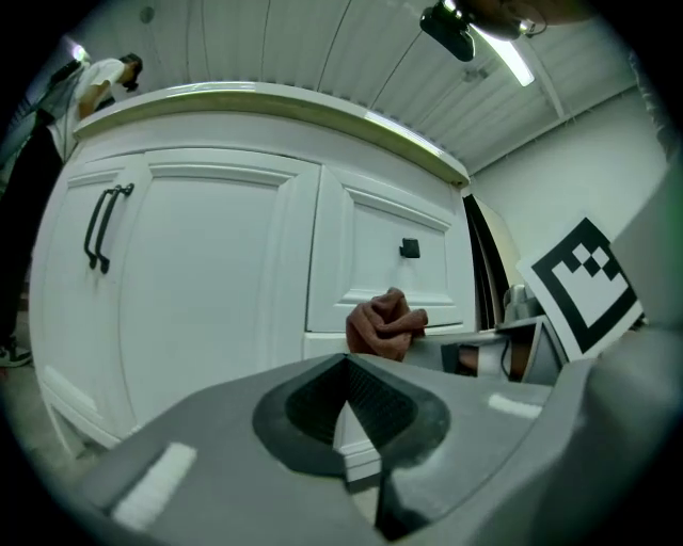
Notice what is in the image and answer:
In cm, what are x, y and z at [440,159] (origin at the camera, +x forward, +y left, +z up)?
(26.1, -20.3, 23.6)

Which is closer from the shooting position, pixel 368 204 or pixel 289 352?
pixel 289 352

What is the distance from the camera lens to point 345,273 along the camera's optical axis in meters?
0.196

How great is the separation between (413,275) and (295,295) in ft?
0.585

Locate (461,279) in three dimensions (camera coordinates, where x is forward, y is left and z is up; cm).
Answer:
(27.6, -23.7, -1.4)

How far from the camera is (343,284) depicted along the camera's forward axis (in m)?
0.193

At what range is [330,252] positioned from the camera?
7.55 inches

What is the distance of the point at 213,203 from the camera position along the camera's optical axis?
0.154 m

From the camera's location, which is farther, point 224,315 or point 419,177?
point 419,177

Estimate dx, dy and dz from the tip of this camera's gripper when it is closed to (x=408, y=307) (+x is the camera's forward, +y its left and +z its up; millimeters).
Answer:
(47, -60, 18)

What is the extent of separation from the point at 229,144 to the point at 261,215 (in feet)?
0.427

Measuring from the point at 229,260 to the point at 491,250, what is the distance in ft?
6.588

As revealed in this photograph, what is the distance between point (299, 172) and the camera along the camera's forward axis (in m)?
0.191

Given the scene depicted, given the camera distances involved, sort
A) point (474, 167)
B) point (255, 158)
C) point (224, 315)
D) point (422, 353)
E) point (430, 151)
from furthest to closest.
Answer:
point (474, 167)
point (430, 151)
point (255, 158)
point (224, 315)
point (422, 353)

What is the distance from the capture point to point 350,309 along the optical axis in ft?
0.625

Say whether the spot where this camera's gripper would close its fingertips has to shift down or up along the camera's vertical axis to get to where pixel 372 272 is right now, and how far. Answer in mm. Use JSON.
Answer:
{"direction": "up", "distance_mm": 54}

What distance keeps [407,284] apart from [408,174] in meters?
0.210

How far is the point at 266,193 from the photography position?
6.99 inches

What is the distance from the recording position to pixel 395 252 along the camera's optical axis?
0.233m

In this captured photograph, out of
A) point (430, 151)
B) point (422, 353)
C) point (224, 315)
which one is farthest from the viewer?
point (430, 151)

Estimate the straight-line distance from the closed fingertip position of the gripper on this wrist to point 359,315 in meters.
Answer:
0.030

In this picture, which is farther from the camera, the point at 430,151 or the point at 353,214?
the point at 430,151

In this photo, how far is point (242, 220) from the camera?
164mm

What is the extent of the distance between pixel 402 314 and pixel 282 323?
12.6 centimetres

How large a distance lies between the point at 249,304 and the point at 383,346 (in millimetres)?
139

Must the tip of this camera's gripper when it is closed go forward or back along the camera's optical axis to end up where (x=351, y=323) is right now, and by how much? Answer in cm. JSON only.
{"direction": "forward", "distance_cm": 2.6}

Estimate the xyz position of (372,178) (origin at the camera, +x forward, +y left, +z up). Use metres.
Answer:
(0.233, -0.049, 0.151)
